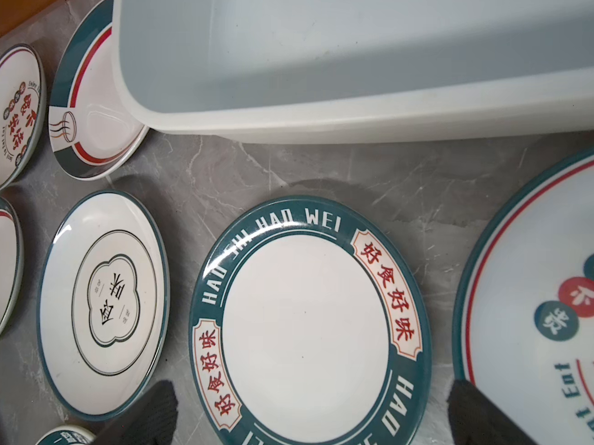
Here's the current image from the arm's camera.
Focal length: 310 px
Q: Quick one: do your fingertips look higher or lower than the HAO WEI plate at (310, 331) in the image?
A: The fingertips are lower in the image.
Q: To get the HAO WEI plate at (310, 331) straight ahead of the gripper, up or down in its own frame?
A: It's down.
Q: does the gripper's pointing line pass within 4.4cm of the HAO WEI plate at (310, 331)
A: No
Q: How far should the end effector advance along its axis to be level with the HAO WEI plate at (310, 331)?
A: 0.098m or so.
